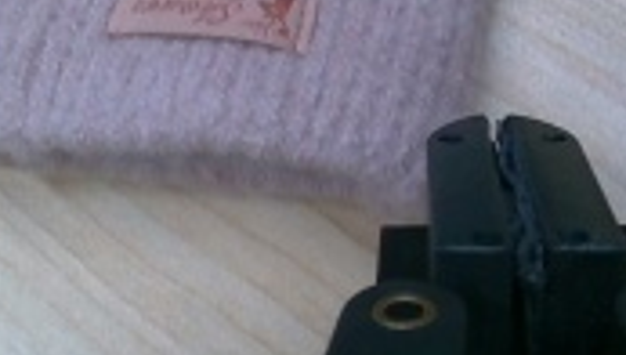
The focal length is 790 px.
camera to the surface at (580, 284) longer than camera to the surface at (262, 59)? Yes or no?
no
how about the surface at (323, 190), is it farther than 30 cm from the camera
Yes or no?
no
Do you think the surface at (233, 226) or the surface at (566, 139) is closer to the camera?
the surface at (566, 139)
